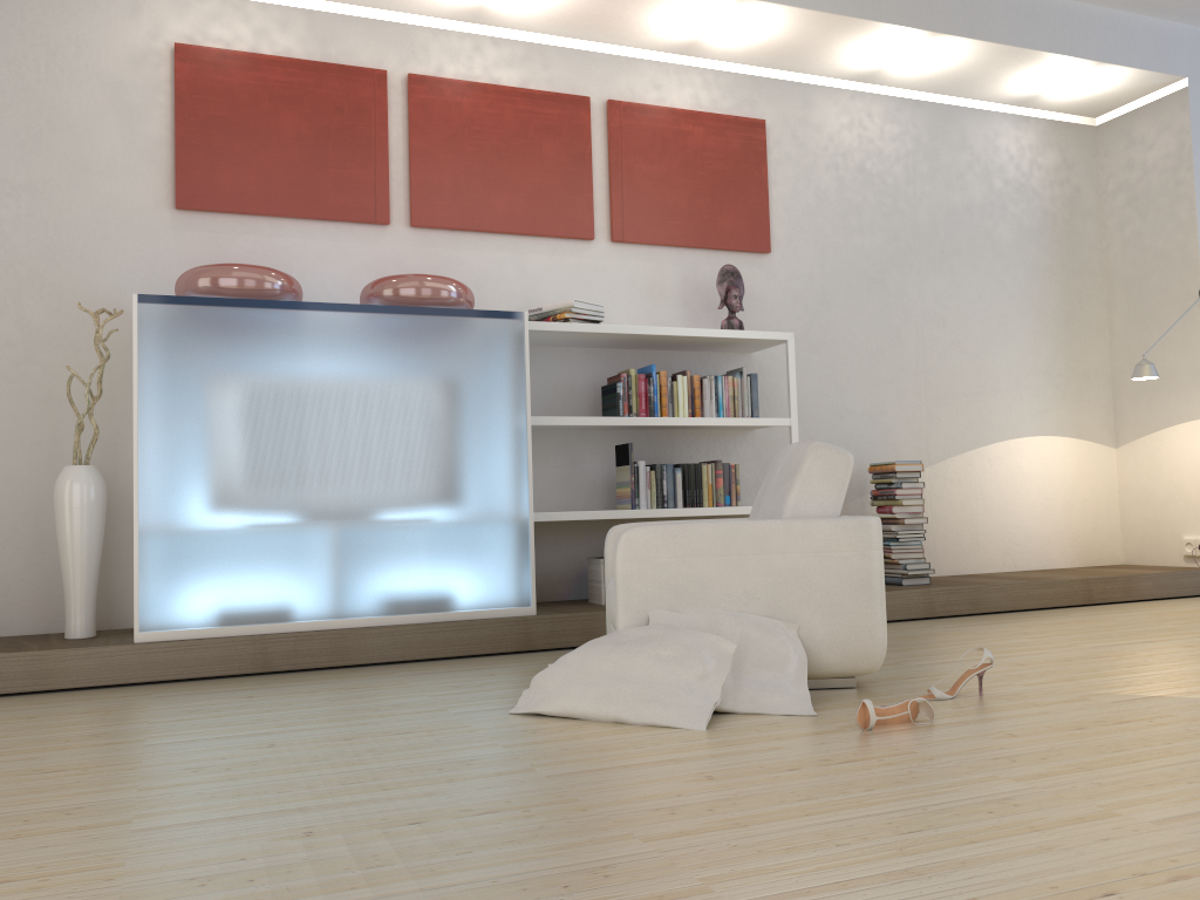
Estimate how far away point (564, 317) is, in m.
5.337
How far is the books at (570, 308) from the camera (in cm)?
536.8
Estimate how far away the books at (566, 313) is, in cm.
536.6
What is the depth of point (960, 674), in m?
3.270
